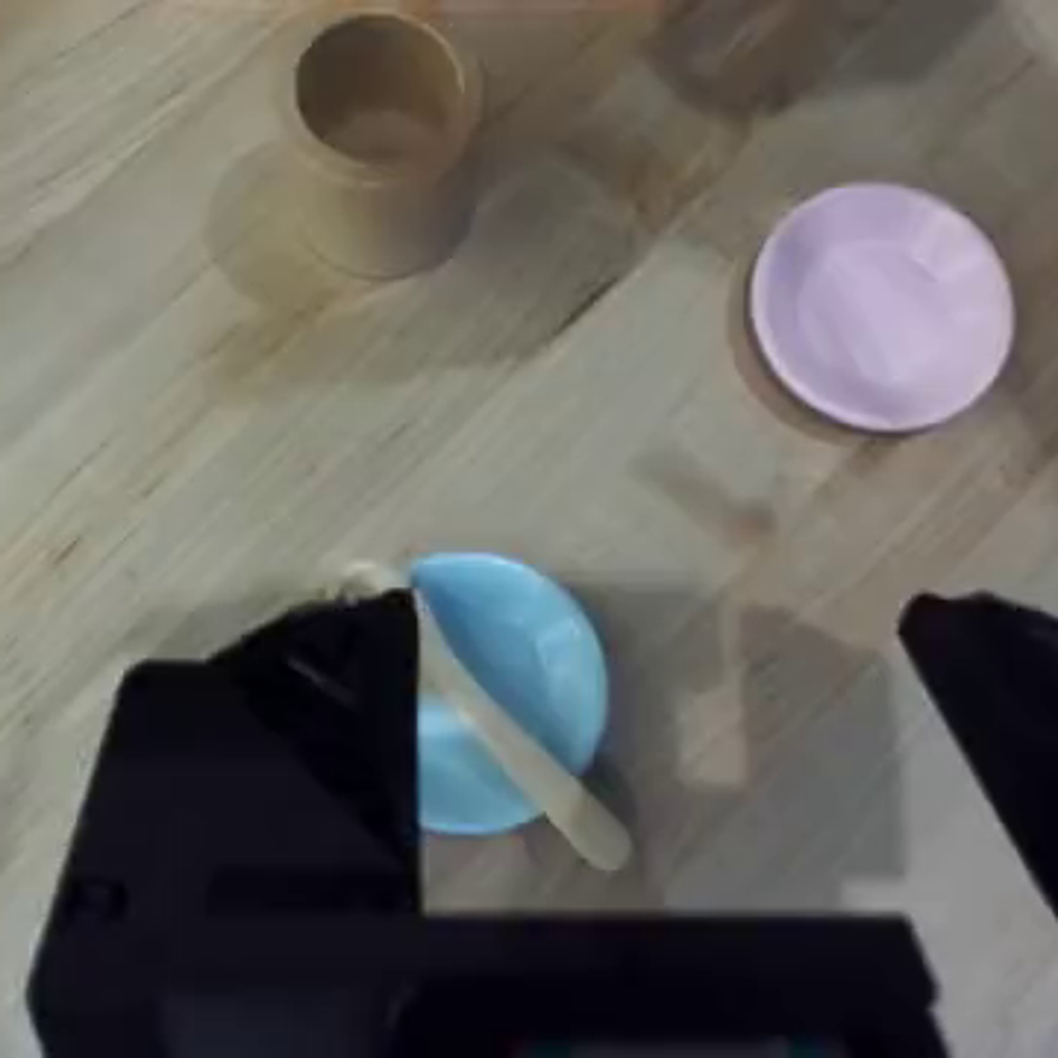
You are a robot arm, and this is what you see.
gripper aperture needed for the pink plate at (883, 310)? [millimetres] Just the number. 79
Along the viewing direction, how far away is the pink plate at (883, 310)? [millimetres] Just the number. 332
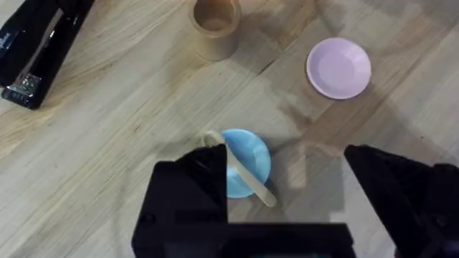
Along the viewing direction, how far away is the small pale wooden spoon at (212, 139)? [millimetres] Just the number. 296
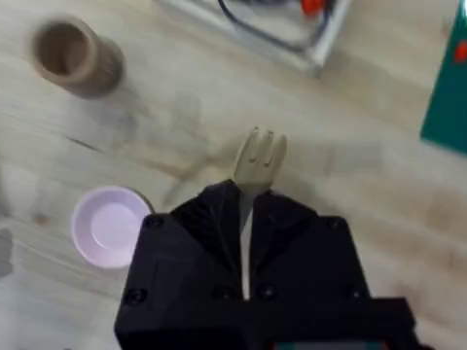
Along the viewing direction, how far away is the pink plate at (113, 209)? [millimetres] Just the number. 355
